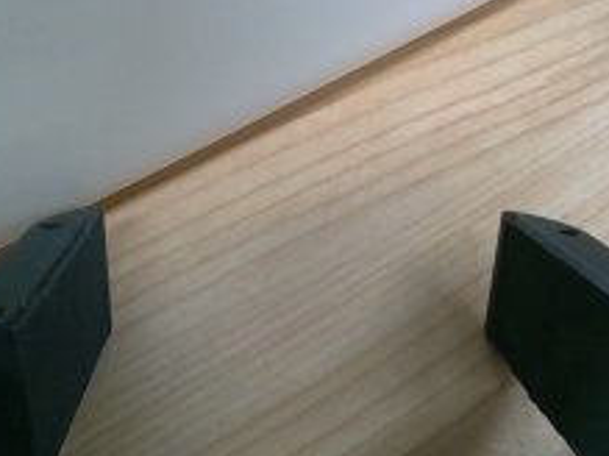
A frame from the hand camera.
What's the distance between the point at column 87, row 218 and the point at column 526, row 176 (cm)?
Close to 9 cm.

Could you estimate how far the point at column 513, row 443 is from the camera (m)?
Estimated at 0.10 m.

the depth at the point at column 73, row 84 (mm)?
The camera is 82 mm from the point at column 73, row 84.

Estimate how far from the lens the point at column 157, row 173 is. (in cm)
Maybe 12 cm.

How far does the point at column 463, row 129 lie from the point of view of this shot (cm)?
Close to 13 cm.

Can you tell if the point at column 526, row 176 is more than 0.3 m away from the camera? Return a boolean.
False

